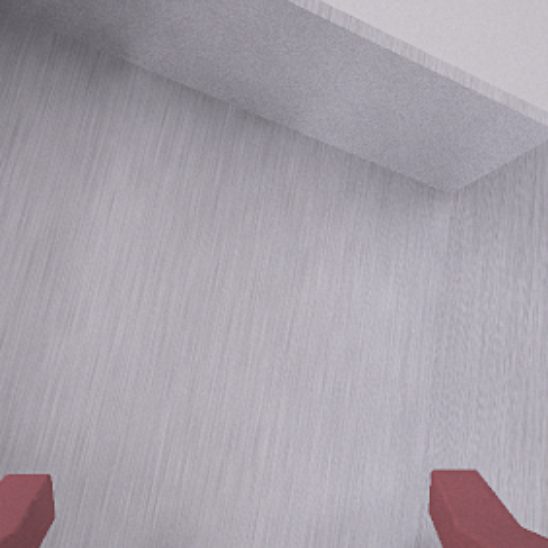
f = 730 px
**Question:** From the camera, how far is the bin located at (164, 292) (meters)?
**Answer:** 0.219 m

**Question:** From where the camera is, is point (123, 430) the more distant one compared to point (453, 374)? Return a boolean.
**Answer:** false

**Question:** How far into the scene is point (232, 444), counting from the camera (meters)?
**Answer:** 0.215 m

**Question:** Depth estimate for point (296, 208), please. In meters, please.
**Answer:** 0.247 m

